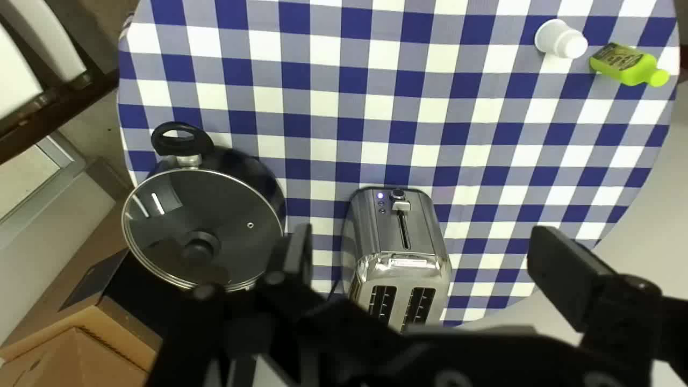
The spot at 322,190 lies at roughly 0.707 meters from the camera.
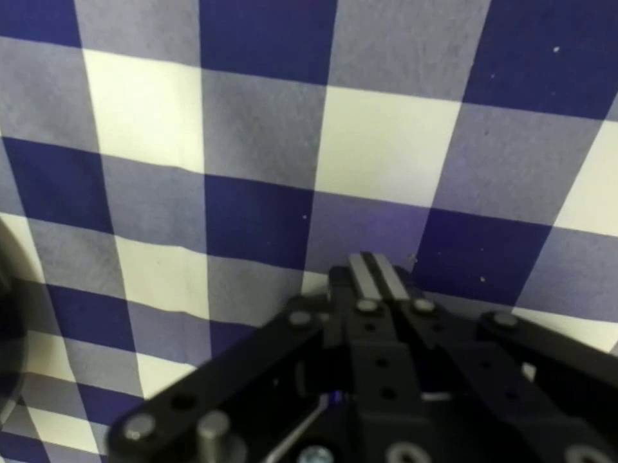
The spot at 593,227 lies at roughly 0.176 meters from the camera.
